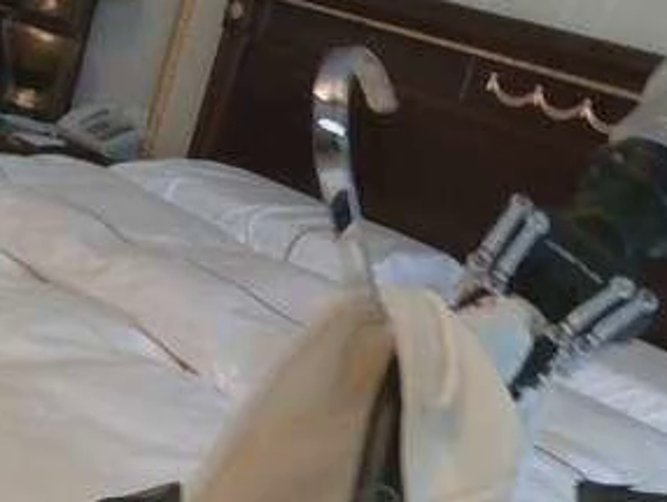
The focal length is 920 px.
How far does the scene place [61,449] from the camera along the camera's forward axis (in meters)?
0.77

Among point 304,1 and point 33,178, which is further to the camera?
point 304,1

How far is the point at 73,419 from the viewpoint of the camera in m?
0.82

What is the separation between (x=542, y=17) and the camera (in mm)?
2017

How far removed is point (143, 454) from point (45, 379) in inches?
5.90

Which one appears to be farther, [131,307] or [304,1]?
[304,1]

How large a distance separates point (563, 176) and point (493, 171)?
0.16m

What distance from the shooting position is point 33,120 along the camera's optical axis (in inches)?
102.64

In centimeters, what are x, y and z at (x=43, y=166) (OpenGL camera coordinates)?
(-53.6, 15.4, -170.3)

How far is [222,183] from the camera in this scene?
81.17 inches

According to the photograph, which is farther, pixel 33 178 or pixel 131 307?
pixel 33 178

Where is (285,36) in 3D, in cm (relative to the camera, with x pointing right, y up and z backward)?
(-12.1, 53.9, -234.8)

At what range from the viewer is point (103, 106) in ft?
8.45

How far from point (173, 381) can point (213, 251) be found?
1.571ft

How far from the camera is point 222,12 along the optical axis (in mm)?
2522

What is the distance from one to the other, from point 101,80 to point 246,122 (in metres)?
0.63

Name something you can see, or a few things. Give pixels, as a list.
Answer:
- cream cloth [353,444]

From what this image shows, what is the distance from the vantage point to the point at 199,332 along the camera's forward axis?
109.3 cm
